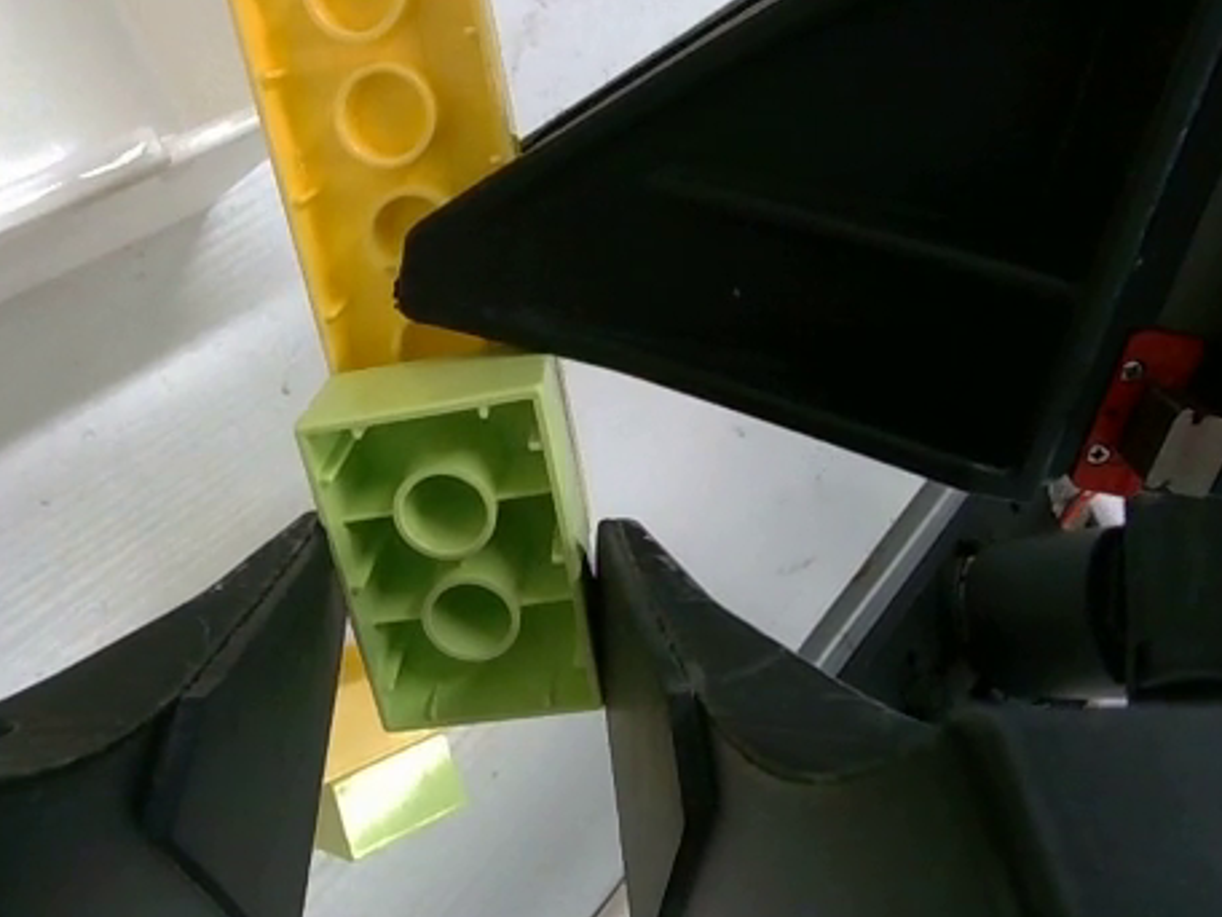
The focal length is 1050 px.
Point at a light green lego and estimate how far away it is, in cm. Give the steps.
Pixel: (443, 462)
Edge pixels: (424, 363), (481, 720)
Span in pixels = sqrt((481 - 424)^2 + (720 - 363)^2) = 362 px
Physical span: about 4.9 cm
Depth = focal length * physical span / span in pixels = 1050 * 4.9 / 362 = 14.2 cm
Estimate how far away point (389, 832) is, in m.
0.24
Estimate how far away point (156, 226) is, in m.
0.26
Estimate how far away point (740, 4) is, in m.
0.14
